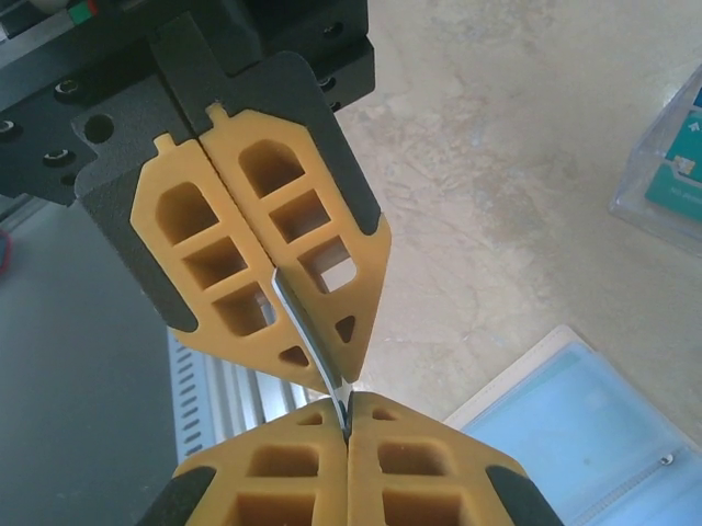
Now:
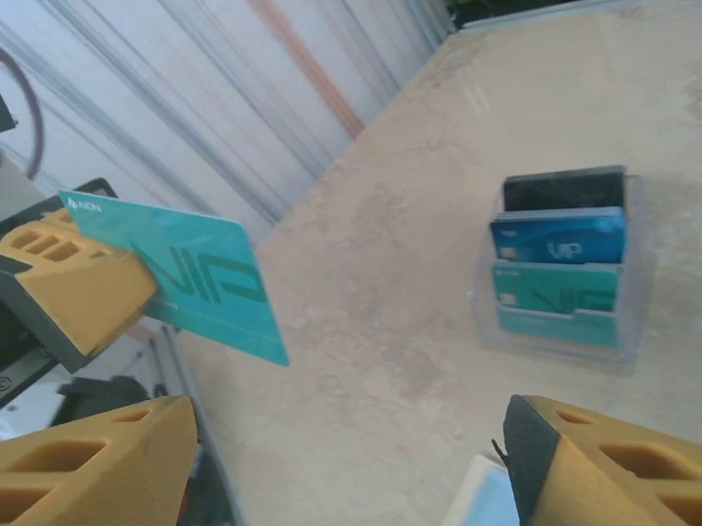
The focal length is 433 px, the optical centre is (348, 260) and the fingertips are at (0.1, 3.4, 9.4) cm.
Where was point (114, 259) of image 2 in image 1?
out of view
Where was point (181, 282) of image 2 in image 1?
out of view
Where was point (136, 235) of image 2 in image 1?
out of view
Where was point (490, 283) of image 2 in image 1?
[672, 138]
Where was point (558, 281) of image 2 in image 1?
out of view
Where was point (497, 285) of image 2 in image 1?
[677, 143]
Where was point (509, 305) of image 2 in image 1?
[682, 173]
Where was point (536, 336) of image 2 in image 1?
[694, 223]
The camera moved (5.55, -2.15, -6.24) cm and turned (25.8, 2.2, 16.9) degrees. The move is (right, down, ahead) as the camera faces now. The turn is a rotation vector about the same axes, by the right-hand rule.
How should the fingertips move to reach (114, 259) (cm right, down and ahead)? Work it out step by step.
Match in image 1: out of view, so can't triangulate
Depth by eye ≈ 14.3 cm
Right of the camera = (x − centre x) × depth ÷ focal length = (114 − 348) × 14.3 ÷ 433 = -7.7 cm
Down from the camera = (y − centre y) × depth ÷ focal length = (259 − 260) × 14.3 ÷ 433 = 0.0 cm
Offset = (right, down, depth) − fingertips = (-7.7, 0.0, 14.3) − (0.1, 3.4, 9.4) = (-7.8, -3.4, 4.9) cm
If I closed now, would that point be between the fingertips? no
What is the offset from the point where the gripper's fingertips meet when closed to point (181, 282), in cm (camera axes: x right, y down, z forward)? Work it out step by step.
Match in image 1: out of view, so can't triangulate
Depth by eye ≈ 14.0 cm
Right of the camera = (x − centre x) × depth ÷ focal length = (181 − 348) × 14.0 ÷ 433 = -5.4 cm
Down from the camera = (y − centre y) × depth ÷ focal length = (282 − 260) × 14.0 ÷ 433 = 0.7 cm
Offset = (right, down, depth) − fingertips = (-5.4, 0.7, 14.0) − (0.1, 3.4, 9.4) = (-5.5, -2.7, 4.6) cm
If I closed now, would that point be between the fingertips? no
